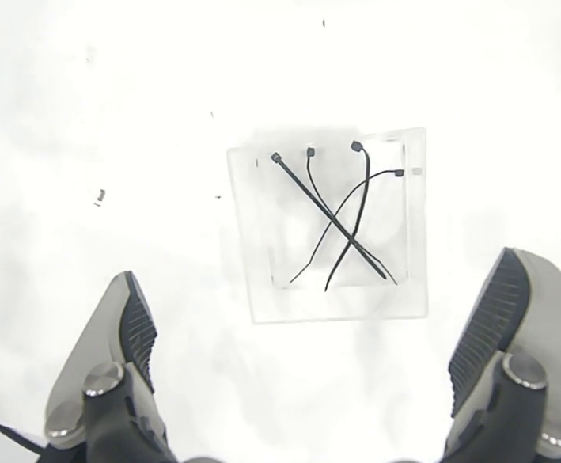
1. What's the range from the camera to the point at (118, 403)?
roughly 0.079 metres
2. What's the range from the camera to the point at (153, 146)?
roughly 0.220 metres
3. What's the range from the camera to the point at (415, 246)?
roughly 0.204 metres
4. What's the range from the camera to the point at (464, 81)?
roughly 0.180 metres
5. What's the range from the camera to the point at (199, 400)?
roughly 0.261 metres
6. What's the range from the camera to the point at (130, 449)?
roughly 0.068 metres
